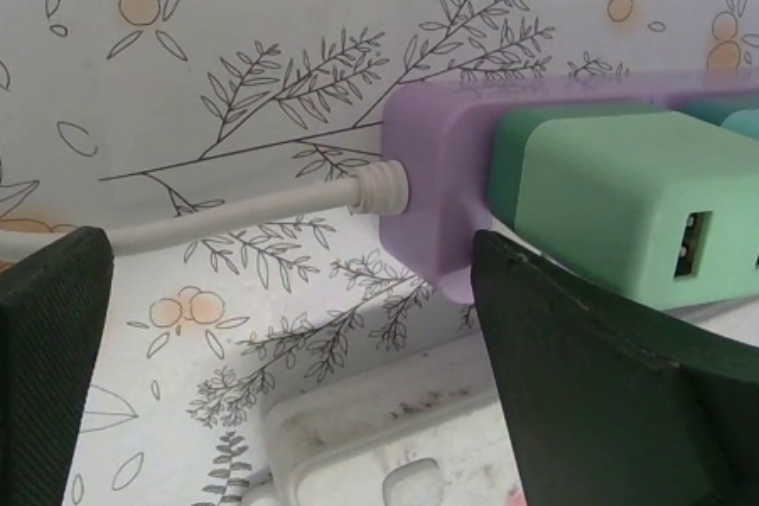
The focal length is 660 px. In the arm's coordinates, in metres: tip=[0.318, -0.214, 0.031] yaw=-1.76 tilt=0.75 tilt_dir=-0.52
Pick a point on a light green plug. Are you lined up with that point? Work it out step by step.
Light green plug: pixel (643, 199)
Spot straight below the gripper: (267, 221)
Error right in the image ≈ 0.045 m
Error up in the image ≈ 0.019 m
Image right, in the arm's axes = (cos(yaw), sin(yaw)) = (cos(-1.76), sin(-1.76)) = (-0.188, -0.982)
Image up, in the arm's axes = (-sin(yaw), cos(yaw)) = (0.982, -0.188)
Move = error right × image right + error up × image up = 0.045 × (-0.188, -0.982) + 0.019 × (0.982, -0.188) = (0.010, -0.048) m
Goal = tip + move = (0.318, -0.214) + (0.010, -0.048) = (0.328, -0.262) m
Distance to move = √(0.010² + (-0.048)²) = 0.049 m
Lined up (within 0.02 m)? 0.049 ≥ 0.02, so no
